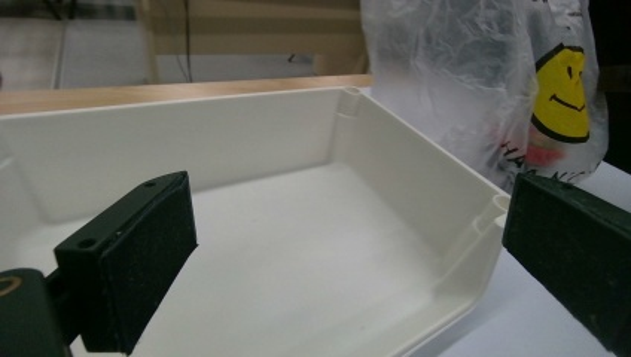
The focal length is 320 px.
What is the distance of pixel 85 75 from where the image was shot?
1766 millimetres

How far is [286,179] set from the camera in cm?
31.3

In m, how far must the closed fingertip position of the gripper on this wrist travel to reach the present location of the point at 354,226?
0.170

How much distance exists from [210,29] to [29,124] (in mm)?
1343

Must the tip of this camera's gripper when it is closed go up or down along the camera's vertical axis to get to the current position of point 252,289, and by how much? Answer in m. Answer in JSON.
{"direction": "down", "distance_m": 0.069}

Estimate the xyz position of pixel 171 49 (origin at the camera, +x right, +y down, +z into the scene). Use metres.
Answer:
(-0.611, -0.551, 1.379)

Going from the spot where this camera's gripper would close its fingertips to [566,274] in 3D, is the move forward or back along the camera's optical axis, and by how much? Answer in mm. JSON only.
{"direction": "back", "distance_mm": 40}

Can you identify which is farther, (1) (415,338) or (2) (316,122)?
(2) (316,122)

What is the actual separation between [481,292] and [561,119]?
0.190 m

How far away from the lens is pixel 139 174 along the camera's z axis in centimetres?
24.7

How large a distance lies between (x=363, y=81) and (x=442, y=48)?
0.326 meters

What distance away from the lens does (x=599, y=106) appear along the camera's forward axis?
12.18 inches

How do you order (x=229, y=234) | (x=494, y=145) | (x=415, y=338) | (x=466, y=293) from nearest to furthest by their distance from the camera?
(x=415, y=338), (x=466, y=293), (x=229, y=234), (x=494, y=145)

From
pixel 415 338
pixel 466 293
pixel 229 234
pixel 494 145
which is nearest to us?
pixel 415 338

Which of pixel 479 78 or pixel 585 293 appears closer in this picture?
pixel 585 293

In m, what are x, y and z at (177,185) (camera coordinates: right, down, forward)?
(-0.036, 0.002, 0.085)

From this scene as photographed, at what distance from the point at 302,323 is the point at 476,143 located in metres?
0.226

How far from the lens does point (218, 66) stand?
2217 millimetres

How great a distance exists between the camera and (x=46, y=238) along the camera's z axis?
21.9cm

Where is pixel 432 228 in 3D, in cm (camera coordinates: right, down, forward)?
(9.6, 4.1, 26.2)

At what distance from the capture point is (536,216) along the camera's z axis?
80mm

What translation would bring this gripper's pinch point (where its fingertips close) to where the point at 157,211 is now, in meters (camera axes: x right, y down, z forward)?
(-0.047, 0.001, -0.038)

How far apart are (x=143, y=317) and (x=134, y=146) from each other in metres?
0.197

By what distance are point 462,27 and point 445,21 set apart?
0.61 inches

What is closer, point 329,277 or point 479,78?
point 329,277

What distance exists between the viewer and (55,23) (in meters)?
2.297

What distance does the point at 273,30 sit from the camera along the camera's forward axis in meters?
1.466
